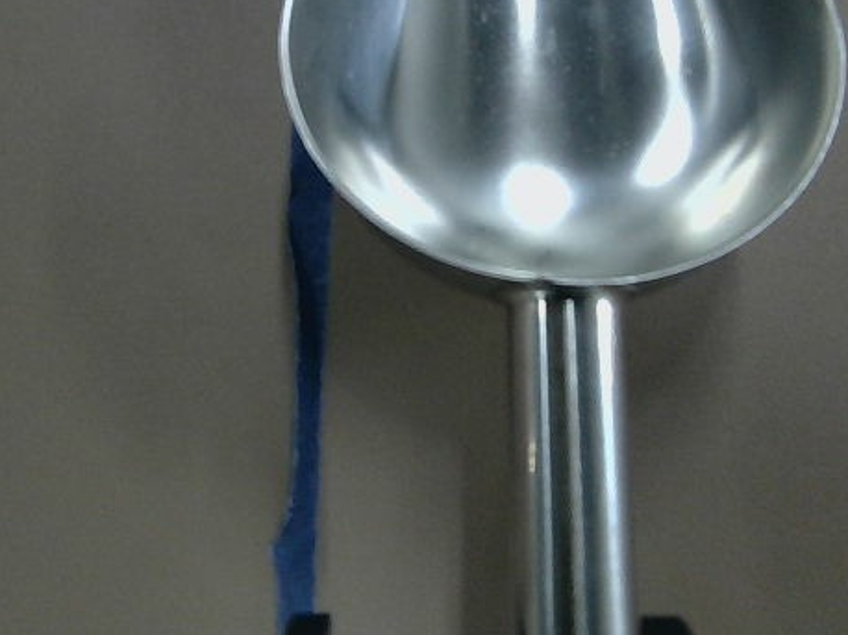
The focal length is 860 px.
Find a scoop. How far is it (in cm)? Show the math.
Position in the image: (561, 37)
Opposite edges: (345, 196), (797, 196)
Span in pixels = 797 - 345 = 452 px
Actual span ≈ 8.9 cm
Distance = focal length * actual span / span in pixels = 860 * 8.9 / 452 = 16.9 cm
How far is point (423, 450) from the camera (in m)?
0.180
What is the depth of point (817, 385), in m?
0.179
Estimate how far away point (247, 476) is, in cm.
18.1
